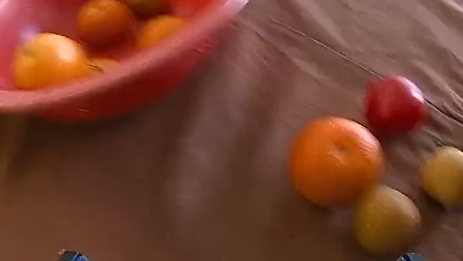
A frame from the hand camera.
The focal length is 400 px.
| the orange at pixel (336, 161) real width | 1.6 inches |
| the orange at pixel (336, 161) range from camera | 6.1 inches |
